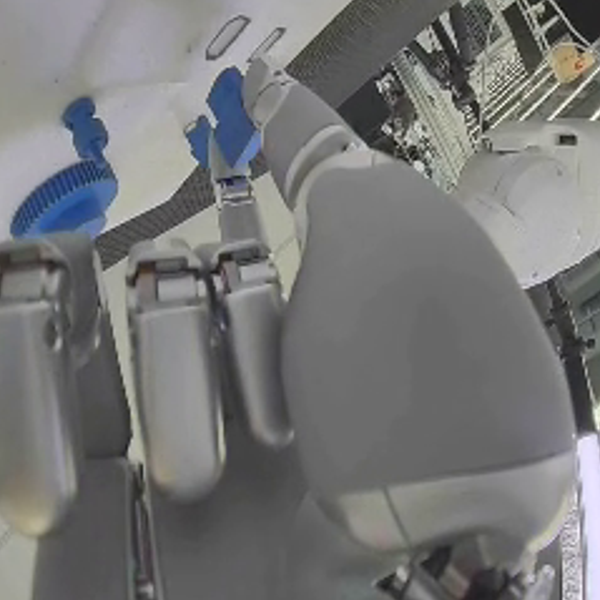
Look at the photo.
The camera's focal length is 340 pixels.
Input: If I'm looking through this camera, how far away is point x=56, y=1?
Output: About 0.061 m.
Input: Which is nearer to us in this shot, point x=16, y=227 or point x=598, y=13?
Output: Point x=16, y=227.
Input: Ranking point x=119, y=171 and point x=64, y=36 by distance from the camera, which comes out farther?
Output: Point x=119, y=171.
Input: Say the depth of point x=189, y=41.
Output: About 0.119 m.
Input: How far is point x=64, y=36 from point x=16, y=227?
Output: About 0.103 m.
Input: Distance of point x=116, y=109 from the lens?
Output: About 0.128 m.
